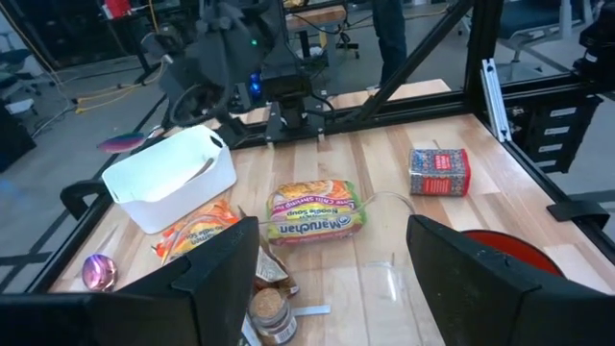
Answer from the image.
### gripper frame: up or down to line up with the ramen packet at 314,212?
down

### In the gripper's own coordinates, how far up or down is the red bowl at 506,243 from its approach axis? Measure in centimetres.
down 11.5 centimetres

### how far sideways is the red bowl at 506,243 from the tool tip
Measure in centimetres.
right 18.9 centimetres

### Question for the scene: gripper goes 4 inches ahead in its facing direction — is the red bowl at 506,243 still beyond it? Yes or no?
yes

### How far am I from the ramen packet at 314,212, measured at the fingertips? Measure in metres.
0.318 metres

